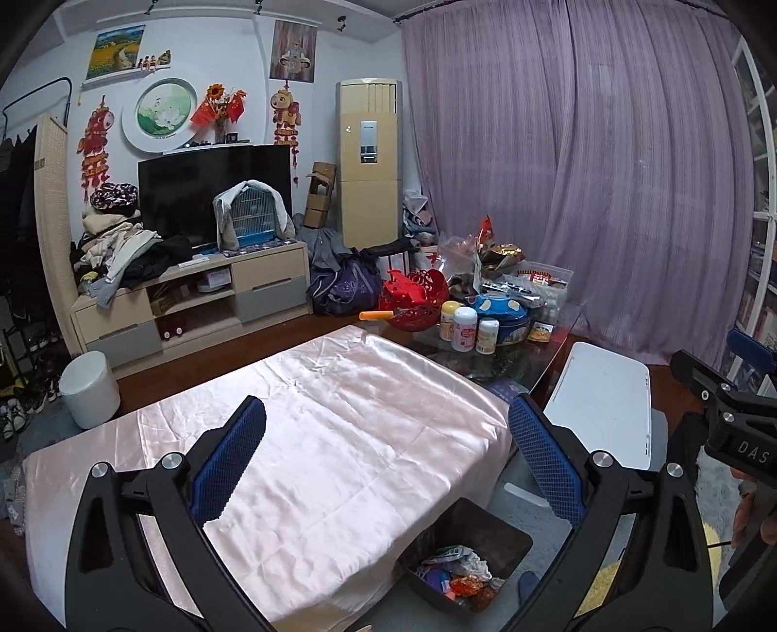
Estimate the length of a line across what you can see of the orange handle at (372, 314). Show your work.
True span ≈ 9.6 cm
Endpoints: (359, 315), (394, 314)
Span in pixels = √((394 − 359)² + (315 − 314)²) = 35 px
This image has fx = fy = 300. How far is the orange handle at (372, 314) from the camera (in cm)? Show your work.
Depth = focal length × true span ÷ span in pixels = 300 × 9.6 ÷ 35 = 82.3 cm
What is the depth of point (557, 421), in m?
0.645
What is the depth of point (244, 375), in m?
0.637
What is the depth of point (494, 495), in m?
0.720
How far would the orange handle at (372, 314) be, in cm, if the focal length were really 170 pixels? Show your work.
Depth = focal length × true span ÷ span in pixels = 170 × 9.6 ÷ 35 = 46.6 cm
